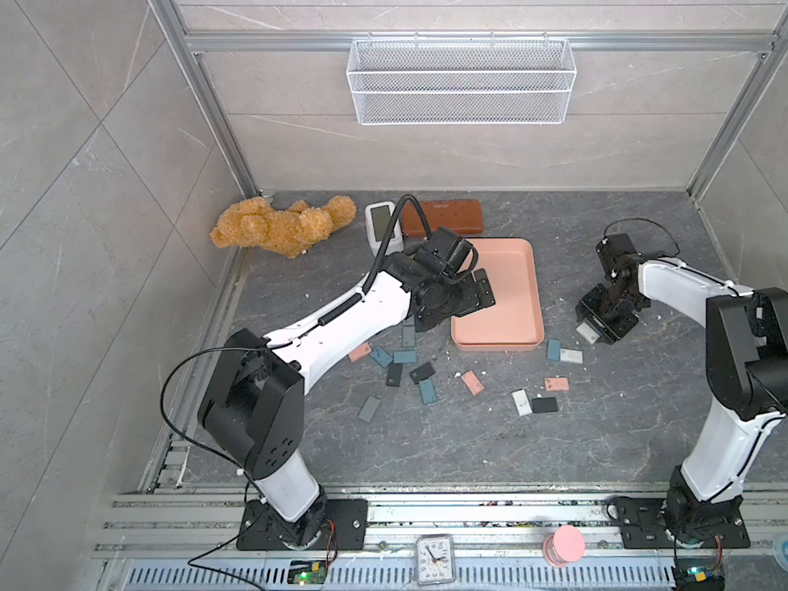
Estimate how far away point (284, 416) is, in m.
0.447
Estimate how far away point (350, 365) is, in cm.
93.3
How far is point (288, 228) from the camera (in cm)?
102.1
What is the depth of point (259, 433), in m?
0.446
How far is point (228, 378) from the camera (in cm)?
46.5
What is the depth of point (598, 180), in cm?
124.9
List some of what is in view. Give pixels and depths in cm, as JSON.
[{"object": "black eraser pile", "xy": [422, 372], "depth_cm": 92.1}, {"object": "grey eraser", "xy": [369, 408], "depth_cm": 87.4}, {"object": "black eraser front", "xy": [539, 404], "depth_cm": 88.7}, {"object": "teal eraser pile", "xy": [379, 355], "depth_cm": 93.3}, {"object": "small analog clock", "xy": [434, 556], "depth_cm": 70.8}, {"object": "teal eraser pile bottom", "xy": [428, 392], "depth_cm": 88.9}]
